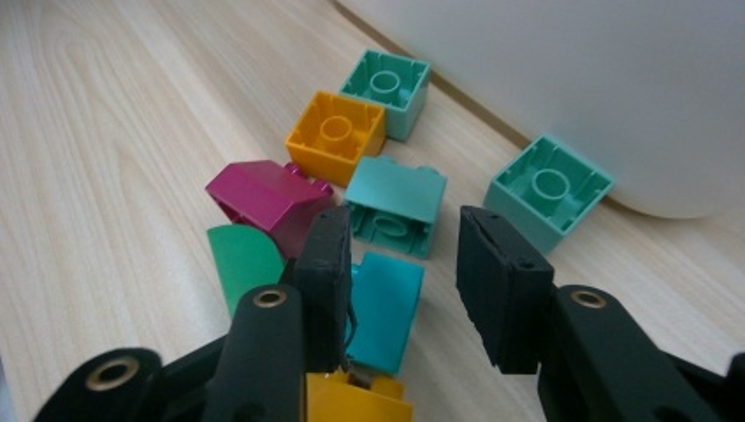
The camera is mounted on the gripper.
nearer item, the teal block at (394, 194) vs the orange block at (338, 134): teal block
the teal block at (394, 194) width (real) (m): 0.030
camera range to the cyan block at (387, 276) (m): 0.114
